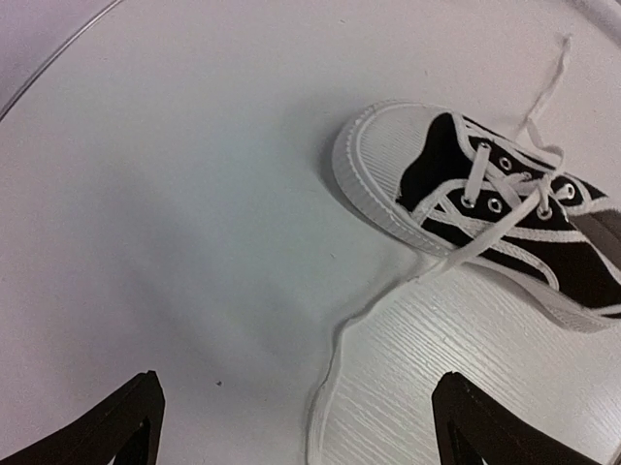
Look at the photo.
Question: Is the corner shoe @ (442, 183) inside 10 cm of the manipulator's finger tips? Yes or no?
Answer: no

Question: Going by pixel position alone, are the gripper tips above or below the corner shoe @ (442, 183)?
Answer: below

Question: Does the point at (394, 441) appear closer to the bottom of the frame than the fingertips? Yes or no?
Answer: yes

